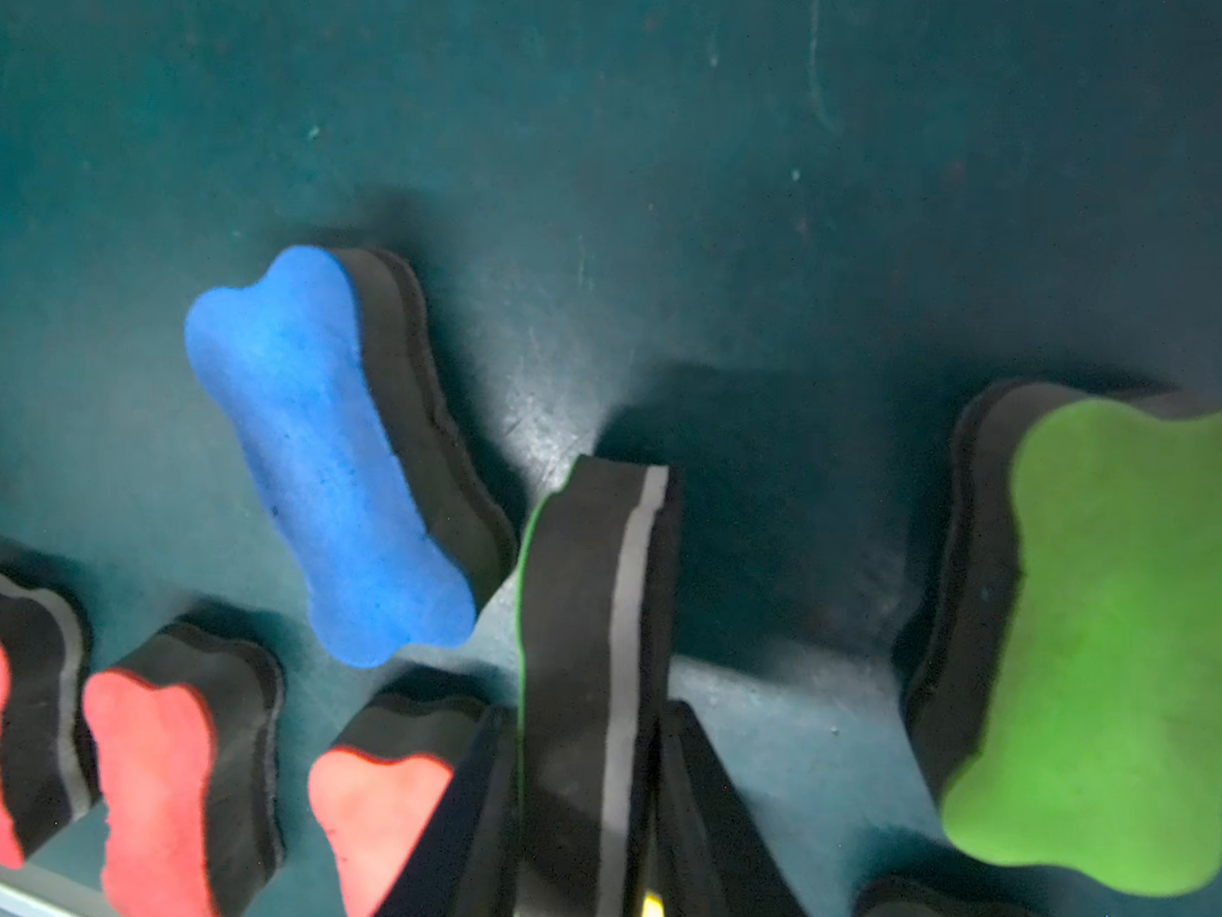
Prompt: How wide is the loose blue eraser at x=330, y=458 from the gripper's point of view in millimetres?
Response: From the image, the width of the loose blue eraser at x=330, y=458 is estimated at 38mm.

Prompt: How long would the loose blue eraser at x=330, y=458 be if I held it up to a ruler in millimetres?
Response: Based on the photo, the length of the loose blue eraser at x=330, y=458 is estimated at 72mm.

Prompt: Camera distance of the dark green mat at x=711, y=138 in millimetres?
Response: The z-distance from the camera to the dark green mat is 99mm.

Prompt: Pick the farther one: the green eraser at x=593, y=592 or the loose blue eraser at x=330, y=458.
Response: Of the green eraser at x=593, y=592 and the loose blue eraser at x=330, y=458, the camera is farther from the loose blue eraser.

